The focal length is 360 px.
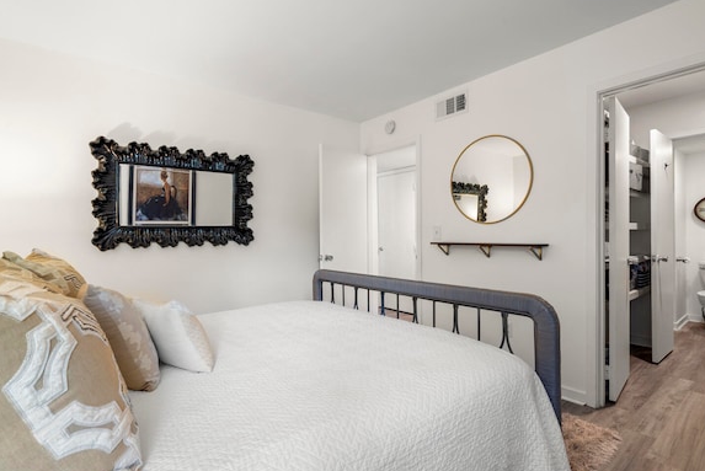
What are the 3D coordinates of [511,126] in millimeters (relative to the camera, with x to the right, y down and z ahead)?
(1214, -838, 2810)

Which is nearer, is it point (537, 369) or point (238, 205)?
point (537, 369)

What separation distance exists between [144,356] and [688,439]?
281cm

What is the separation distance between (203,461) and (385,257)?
4867 mm

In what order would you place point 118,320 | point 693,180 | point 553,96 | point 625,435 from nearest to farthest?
point 118,320, point 625,435, point 553,96, point 693,180

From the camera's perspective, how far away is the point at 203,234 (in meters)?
2.99

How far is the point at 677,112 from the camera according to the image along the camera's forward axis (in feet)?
11.5

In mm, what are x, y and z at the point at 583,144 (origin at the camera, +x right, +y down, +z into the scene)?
(1528, -601, 2432)

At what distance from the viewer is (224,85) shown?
304cm

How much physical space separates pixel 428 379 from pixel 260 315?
112cm

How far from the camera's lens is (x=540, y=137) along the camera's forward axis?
2653 millimetres

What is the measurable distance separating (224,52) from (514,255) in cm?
257

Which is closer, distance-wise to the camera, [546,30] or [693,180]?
[546,30]

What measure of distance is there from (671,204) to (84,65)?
5.05m

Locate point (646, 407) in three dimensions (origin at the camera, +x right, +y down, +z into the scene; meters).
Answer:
(1.96, 1.15, 2.44)

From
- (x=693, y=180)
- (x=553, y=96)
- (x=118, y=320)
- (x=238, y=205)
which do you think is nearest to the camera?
(x=118, y=320)

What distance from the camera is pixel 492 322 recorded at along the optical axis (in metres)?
2.97

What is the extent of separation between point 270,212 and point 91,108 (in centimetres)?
153

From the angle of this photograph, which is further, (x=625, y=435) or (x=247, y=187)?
(x=247, y=187)

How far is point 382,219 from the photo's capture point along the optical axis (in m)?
5.65

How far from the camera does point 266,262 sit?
3387 mm

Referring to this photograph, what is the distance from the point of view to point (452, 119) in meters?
3.23

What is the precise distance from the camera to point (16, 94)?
7.46ft
